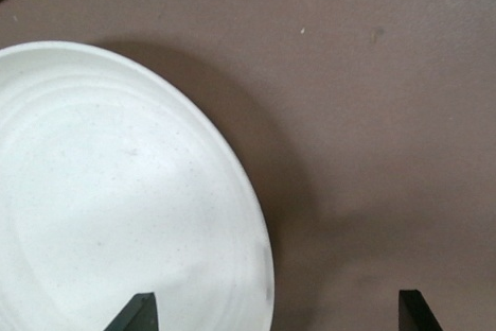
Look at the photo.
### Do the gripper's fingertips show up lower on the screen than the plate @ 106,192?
Yes.

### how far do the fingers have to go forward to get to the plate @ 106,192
About 41 mm.

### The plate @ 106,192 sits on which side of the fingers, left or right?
Left.

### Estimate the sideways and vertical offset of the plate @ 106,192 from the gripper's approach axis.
Left 86 mm and up 34 mm.

